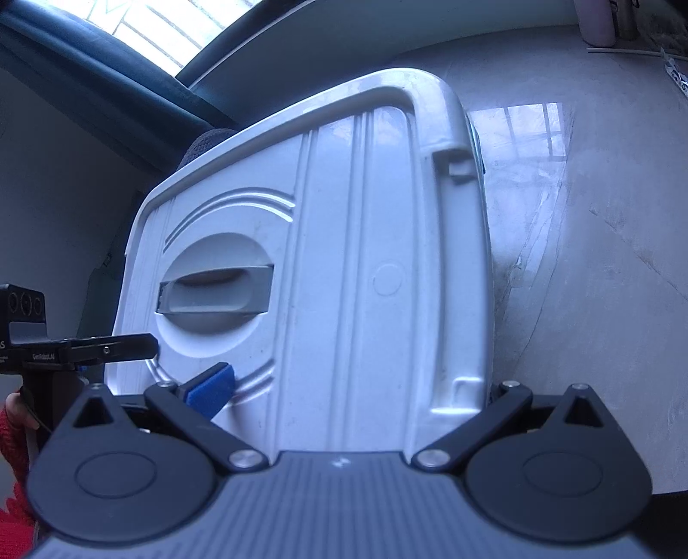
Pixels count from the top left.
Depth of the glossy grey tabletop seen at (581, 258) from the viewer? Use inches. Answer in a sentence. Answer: The glossy grey tabletop seen at (581, 258) sits about 8.9 inches away.
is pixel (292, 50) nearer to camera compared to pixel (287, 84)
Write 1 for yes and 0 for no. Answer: 1
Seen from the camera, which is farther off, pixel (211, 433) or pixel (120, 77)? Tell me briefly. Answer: Pixel (120, 77), I'd say.
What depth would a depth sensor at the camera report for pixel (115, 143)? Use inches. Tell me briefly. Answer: Around 32.6 inches.
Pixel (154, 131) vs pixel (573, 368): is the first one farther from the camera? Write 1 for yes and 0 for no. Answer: 1
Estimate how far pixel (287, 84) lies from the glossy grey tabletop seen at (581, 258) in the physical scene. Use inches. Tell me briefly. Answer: Roughly 33.7 inches.
